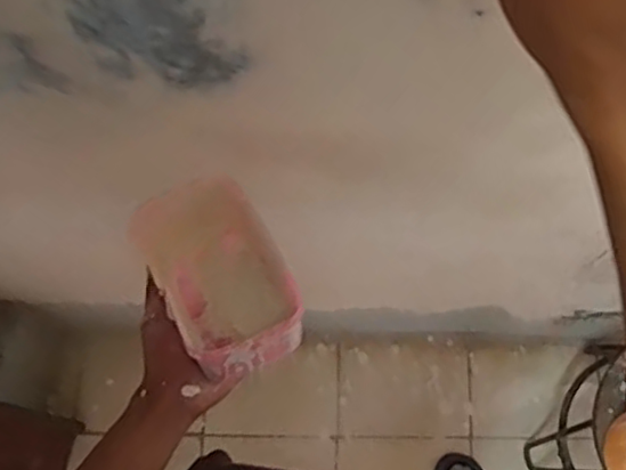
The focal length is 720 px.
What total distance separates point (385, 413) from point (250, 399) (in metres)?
0.303

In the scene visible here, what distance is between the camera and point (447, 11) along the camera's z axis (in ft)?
1.719

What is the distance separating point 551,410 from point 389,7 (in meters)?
1.246

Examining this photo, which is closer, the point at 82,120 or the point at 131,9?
the point at 131,9

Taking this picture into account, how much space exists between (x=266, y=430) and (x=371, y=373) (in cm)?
26.1

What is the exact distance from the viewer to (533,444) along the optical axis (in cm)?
152.4

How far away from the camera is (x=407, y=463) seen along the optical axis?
5.160 ft

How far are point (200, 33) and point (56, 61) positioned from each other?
13.5 cm

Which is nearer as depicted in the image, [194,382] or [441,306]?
[194,382]

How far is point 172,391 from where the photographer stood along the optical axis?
649 millimetres

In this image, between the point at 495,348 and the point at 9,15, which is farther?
the point at 495,348

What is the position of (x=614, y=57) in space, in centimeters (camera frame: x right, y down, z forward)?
(12.8, -7.5, 29.4)

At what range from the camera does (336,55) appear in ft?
1.966

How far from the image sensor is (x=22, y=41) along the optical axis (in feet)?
1.974

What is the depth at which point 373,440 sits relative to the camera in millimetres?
1589

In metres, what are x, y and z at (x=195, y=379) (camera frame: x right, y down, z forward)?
(-0.105, 0.130, 0.658)

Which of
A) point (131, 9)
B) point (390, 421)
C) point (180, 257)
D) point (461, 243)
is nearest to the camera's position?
point (131, 9)

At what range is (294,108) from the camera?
2.323 feet

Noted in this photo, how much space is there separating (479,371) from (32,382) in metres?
1.005

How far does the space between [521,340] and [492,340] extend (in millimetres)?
66

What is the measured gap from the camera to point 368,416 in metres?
1.599

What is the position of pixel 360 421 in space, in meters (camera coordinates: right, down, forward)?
(0.108, 0.414, 1.598)

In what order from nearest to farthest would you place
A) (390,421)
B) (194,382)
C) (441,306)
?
(194,382)
(441,306)
(390,421)
